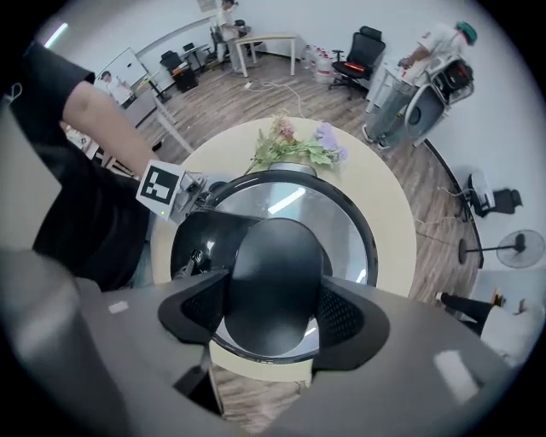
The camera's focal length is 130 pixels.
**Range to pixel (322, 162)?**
That's 37.8 centimeters.

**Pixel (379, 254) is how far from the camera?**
About 33.4 centimeters from the camera.

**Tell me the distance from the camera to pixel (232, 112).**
About 162.2 centimeters from the camera.

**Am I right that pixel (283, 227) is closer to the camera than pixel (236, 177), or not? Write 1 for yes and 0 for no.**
1

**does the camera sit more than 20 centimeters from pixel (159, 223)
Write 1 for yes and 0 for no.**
1

